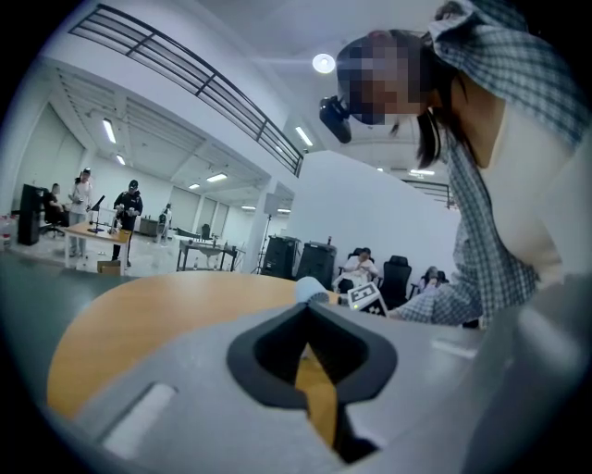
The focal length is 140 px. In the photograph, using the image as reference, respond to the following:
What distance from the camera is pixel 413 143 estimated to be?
11.484 feet

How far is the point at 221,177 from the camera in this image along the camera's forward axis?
3.020m

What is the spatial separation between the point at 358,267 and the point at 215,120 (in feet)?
10.454

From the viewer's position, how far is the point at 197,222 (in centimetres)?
464.7

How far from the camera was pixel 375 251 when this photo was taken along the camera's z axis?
230.7 cm

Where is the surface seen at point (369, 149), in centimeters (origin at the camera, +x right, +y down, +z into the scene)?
(278.3, -343.1, 469.5)

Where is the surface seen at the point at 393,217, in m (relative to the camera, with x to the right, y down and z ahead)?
(1.704, -0.338, 2.242)

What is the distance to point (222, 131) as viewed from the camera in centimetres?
172.9

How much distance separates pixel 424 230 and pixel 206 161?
4.617 meters

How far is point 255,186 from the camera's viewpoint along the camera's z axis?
139.90 inches

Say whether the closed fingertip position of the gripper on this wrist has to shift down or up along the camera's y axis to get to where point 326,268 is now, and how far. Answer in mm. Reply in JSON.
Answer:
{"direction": "down", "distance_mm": 444}

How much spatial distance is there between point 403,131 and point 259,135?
4543 mm

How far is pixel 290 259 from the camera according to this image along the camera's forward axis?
8.360 ft

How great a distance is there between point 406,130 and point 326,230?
174.45 inches

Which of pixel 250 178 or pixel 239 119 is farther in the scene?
pixel 250 178

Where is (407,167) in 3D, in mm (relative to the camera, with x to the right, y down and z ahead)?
(4681, -2981, 4805)

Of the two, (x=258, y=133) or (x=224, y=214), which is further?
(x=224, y=214)

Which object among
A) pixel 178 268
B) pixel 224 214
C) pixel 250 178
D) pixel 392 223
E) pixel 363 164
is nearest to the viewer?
pixel 178 268

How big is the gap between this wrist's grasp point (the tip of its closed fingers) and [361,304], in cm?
16.6

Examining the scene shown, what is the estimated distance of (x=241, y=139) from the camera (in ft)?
6.684

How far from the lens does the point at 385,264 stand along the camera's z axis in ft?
6.870

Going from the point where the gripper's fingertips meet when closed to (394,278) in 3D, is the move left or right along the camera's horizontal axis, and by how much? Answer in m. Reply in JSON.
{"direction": "right", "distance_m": 1.521}

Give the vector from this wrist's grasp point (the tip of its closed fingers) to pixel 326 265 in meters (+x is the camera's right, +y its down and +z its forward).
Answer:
(0.419, 0.404, 2.002)

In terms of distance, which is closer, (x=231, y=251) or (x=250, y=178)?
(x=231, y=251)

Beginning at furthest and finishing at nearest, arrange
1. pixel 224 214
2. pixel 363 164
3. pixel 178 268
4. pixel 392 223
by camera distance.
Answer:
1. pixel 224 214
2. pixel 363 164
3. pixel 392 223
4. pixel 178 268

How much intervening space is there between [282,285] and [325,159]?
3.334m

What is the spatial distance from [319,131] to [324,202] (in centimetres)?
287.1
